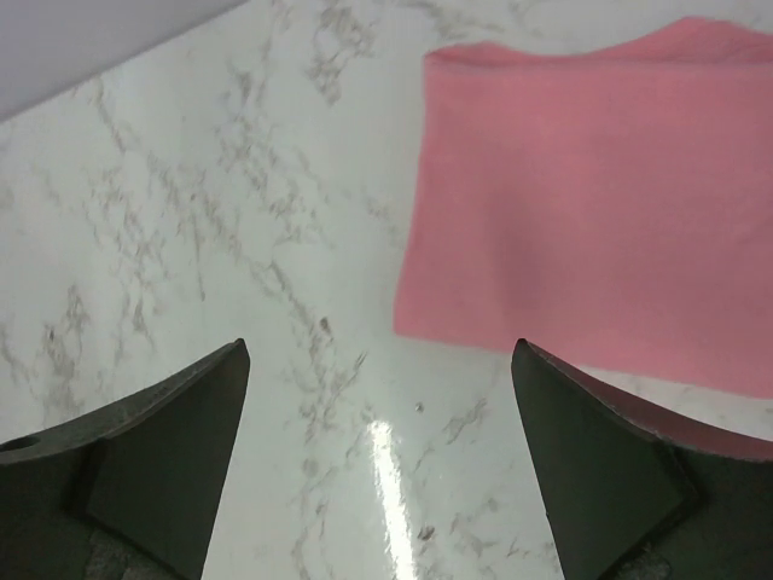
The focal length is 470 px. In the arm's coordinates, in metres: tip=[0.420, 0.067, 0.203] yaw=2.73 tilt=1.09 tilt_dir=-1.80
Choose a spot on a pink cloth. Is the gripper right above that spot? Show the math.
Pink cloth: pixel (594, 210)
Where the gripper would land: (471, 372)
Offset right in the image ≈ 0.085 m
Offset up in the image ≈ 0.098 m
Image right, in the arm's axes = (cos(yaw), sin(yaw)) = (cos(2.73), sin(2.73)) = (-0.916, 0.400)
Image up, in the arm's axes = (-sin(yaw), cos(yaw)) = (-0.400, -0.916)
Move = offset right × image right + offset up × image up = 0.085 × (-0.916, 0.400) + 0.098 × (-0.400, -0.916) = (-0.117, -0.056) m
Goal = tip + move = (0.420, 0.067) + (-0.117, -0.056) = (0.303, 0.011) m
Length of the move = √((-0.117)² + (-0.056)²) = 0.130 m
Lined up (within 0.02 m)? 0.130 ≥ 0.02, so no
